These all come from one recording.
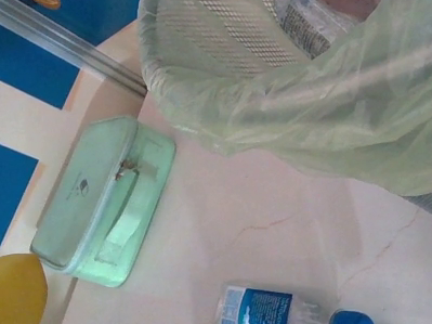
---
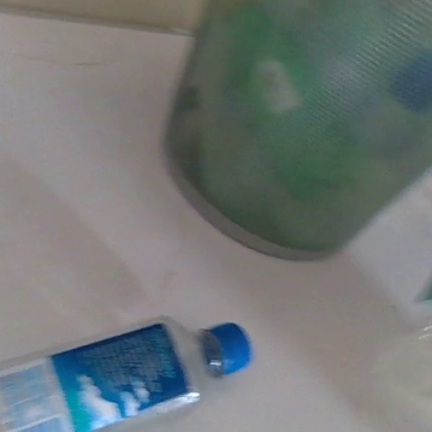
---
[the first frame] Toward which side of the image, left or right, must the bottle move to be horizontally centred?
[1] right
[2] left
[2] left
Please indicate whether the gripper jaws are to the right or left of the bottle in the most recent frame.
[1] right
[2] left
[1] right
